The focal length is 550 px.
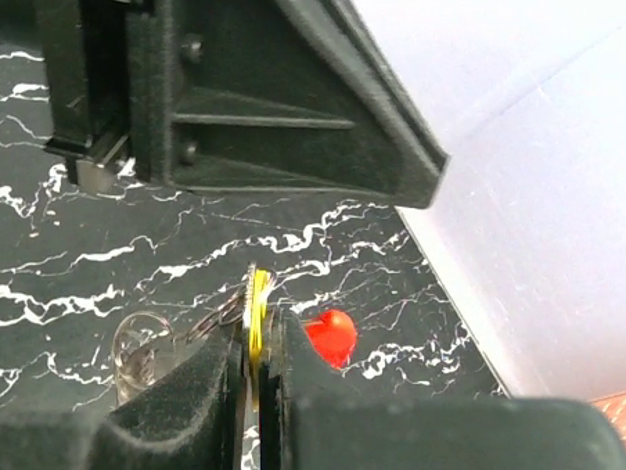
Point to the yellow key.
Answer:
(255, 290)

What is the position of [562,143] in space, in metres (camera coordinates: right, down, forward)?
(0.287, -0.105, 0.642)

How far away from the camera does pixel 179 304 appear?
52.5cm

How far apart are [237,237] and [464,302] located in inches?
13.40

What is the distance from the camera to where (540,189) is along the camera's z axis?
670mm

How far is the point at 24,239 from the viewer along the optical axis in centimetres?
47.2

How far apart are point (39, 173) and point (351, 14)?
452 mm

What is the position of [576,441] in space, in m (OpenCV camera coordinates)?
(0.017, 0.013, 0.035)

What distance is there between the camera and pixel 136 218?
0.54 meters

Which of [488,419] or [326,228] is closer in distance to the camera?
[488,419]

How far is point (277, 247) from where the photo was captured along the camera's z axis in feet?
2.06

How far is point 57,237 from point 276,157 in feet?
1.31

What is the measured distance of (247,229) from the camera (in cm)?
61.4

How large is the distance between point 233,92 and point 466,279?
2.185 feet

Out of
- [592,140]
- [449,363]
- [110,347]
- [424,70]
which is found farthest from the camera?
[424,70]

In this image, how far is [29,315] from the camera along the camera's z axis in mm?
444

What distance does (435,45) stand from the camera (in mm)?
719

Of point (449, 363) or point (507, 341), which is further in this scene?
point (507, 341)
